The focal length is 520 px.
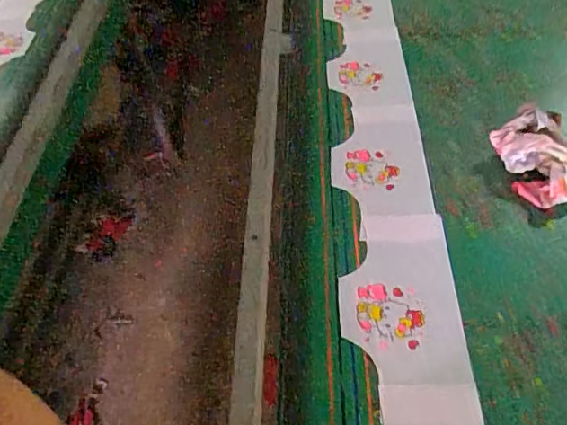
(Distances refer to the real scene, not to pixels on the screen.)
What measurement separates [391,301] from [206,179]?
0.812 meters

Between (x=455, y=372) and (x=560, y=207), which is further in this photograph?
(x=560, y=207)

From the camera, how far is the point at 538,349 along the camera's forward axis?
661 millimetres

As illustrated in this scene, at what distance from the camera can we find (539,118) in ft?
2.731

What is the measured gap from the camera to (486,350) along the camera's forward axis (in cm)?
68.2

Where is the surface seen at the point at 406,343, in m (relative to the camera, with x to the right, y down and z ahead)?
(0.157, 0.167, 0.665)

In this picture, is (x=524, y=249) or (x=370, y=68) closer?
(x=524, y=249)

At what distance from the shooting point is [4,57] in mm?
1287

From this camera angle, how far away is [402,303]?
2.290ft

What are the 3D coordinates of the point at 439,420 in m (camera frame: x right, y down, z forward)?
(0.182, 0.243, 0.610)

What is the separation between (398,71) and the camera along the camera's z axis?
3.409ft

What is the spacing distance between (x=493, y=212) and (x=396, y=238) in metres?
0.158

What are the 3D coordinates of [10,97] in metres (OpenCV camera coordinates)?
(-0.621, -0.262, 1.177)

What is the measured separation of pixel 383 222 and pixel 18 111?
872 millimetres

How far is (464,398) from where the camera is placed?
0.614m

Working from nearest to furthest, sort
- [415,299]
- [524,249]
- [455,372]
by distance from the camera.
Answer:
[455,372], [415,299], [524,249]

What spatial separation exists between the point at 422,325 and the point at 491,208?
0.809ft

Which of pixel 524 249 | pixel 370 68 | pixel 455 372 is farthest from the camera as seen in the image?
pixel 370 68

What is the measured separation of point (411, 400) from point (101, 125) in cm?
101.3

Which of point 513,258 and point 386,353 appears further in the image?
point 513,258

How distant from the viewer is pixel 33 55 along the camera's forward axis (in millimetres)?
1265

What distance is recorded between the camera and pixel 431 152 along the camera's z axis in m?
0.902

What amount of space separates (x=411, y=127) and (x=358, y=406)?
0.532 meters
